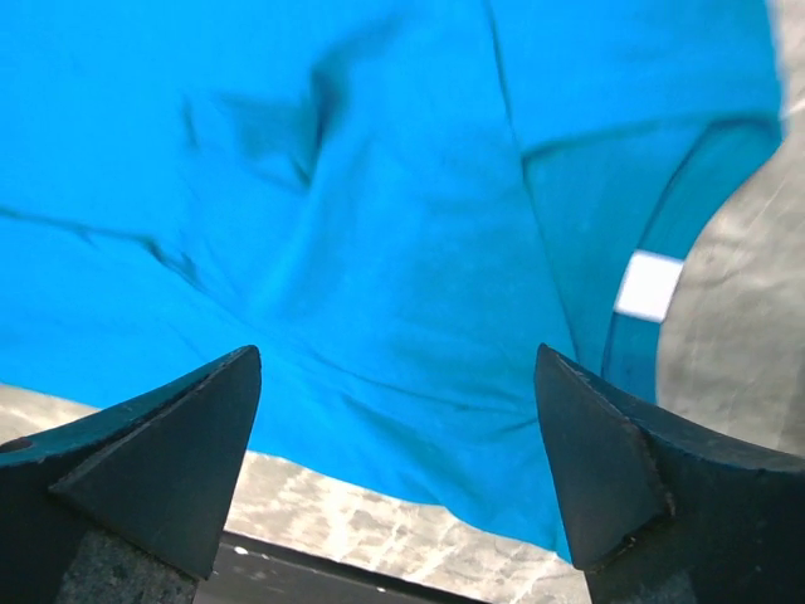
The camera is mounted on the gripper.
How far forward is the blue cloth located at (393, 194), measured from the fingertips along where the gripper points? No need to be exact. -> 94 millimetres
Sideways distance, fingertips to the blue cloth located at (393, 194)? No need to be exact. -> 4 millimetres left
